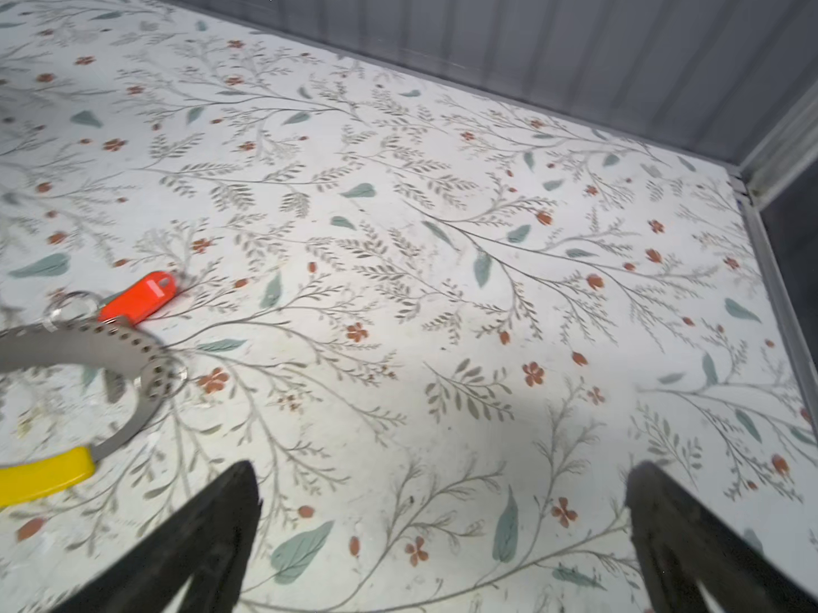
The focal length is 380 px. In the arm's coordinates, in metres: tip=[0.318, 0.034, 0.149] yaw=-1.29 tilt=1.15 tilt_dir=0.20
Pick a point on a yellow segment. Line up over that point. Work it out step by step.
Yellow segment: pixel (4, 484)
Spot straight below the gripper: (398, 540)
Offset right in the image: about -0.201 m
Offset up in the image: about 0.022 m
Image right, in the arm's axes = (cos(yaw), sin(yaw)) = (cos(-1.29), sin(-1.29)) = (0.277, -0.961)
Image up, in the arm's axes = (-sin(yaw), cos(yaw)) = (0.961, 0.277)
Move = offset right * image right + offset up * image up = -0.201 * (0.277, -0.961) + 0.022 * (0.961, 0.277) = (-0.035, 0.199) m
New position = tip + move = (0.318, 0.034) + (-0.035, 0.199) = (0.283, 0.233) m
Length of the move = sqrt((-0.035)^2 + 0.199^2) = 0.202 m
Lined up before the move (within 0.02 m)? 0.202 >= 0.02, so no
